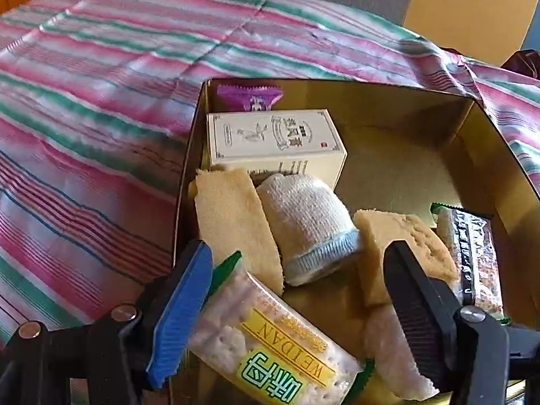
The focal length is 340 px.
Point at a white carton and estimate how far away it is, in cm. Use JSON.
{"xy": [281, 141], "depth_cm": 25.4}
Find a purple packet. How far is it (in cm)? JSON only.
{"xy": [241, 98], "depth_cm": 29.3}
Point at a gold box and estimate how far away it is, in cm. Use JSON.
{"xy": [420, 148], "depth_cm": 34.9}
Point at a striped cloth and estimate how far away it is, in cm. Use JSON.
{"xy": [49, 128], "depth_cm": 29.3}
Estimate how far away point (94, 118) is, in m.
0.315
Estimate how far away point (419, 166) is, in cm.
33.2
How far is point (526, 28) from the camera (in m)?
0.851
